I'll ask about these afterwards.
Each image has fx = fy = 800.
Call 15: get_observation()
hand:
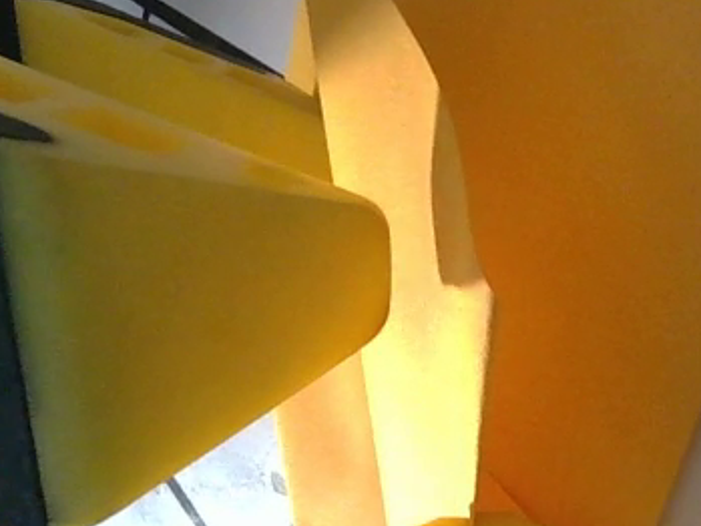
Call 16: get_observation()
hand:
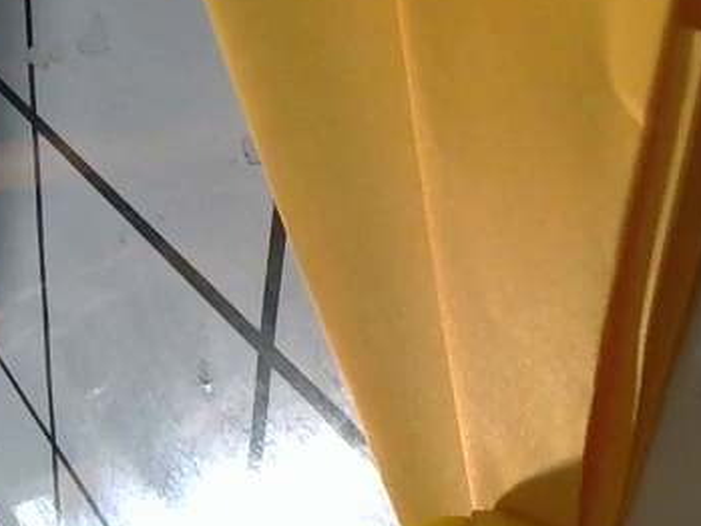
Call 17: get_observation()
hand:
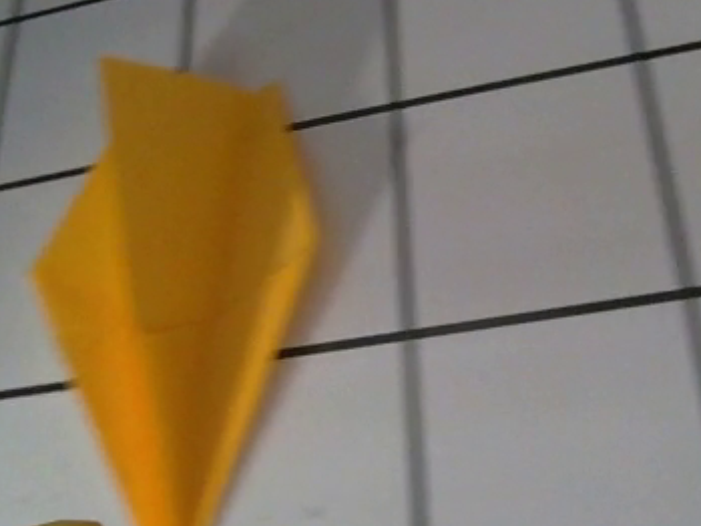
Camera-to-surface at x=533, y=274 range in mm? The z-distance from the camera to the surface at x=533, y=274 is 282 mm.
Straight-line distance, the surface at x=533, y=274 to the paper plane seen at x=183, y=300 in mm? Straight-line distance, the surface at x=533, y=274 to the paper plane seen at x=183, y=300: 129 mm.
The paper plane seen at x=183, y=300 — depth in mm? The scene depth at the paper plane seen at x=183, y=300 is 302 mm.
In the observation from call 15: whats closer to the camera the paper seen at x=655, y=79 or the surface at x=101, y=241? Between the paper seen at x=655, y=79 and the surface at x=101, y=241, the one that comes first in depth is the surface at x=101, y=241.
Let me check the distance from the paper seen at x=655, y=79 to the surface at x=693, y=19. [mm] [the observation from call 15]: As the crow flies, the paper seen at x=655, y=79 to the surface at x=693, y=19 is 8 mm.
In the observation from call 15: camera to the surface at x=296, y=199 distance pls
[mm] The distance between the lens and the surface at x=296, y=199 is 78 mm.
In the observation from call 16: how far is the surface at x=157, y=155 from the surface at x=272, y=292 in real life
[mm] Going straight from the surface at x=272, y=292 to the surface at x=157, y=155 covers 38 mm.
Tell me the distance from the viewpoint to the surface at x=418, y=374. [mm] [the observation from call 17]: The surface at x=418, y=374 sits 282 mm from the camera.
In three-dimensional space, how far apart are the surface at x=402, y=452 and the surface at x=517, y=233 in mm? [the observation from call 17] The direct distance between the surface at x=402, y=452 and the surface at x=517, y=233 works out to 89 mm.
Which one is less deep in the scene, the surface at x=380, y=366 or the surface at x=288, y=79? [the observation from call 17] In the comparison between the surface at x=380, y=366 and the surface at x=288, y=79, the closer to the camera is the surface at x=380, y=366.
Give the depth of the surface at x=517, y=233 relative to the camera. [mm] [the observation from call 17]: The scene depth at the surface at x=517, y=233 is 290 mm.
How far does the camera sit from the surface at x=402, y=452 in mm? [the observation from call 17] From the look of it, the surface at x=402, y=452 is 274 mm from the camera.
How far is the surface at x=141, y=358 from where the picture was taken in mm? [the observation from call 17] The z-distance from the camera to the surface at x=141, y=358 is 290 mm.
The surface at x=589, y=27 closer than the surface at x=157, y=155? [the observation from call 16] yes
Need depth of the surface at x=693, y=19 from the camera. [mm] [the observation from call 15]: The surface at x=693, y=19 sits 83 mm from the camera.
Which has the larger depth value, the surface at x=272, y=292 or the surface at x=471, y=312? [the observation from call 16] Depth comparison of the surface at x=272, y=292 and the surface at x=471, y=312: the farther is the surface at x=272, y=292.
